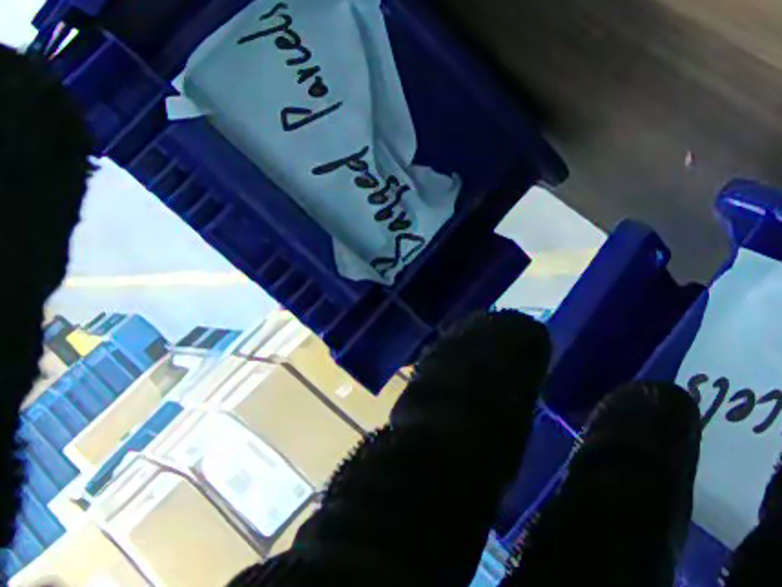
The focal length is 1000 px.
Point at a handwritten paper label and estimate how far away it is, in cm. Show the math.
Location: (290, 79)
Edges: (240, 12), (453, 209)
Size in pixels = sqrt((453 - 240)^2 + (209 - 12)^2) = 290 px
Actual size ≈ 12.3 cm
Distance from the camera = focal length * actual size / size in pixels = 1000 * 12.3 / 290 = 42.4 cm
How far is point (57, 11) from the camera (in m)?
0.385
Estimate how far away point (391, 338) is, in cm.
42.8
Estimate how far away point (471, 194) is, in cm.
44.8
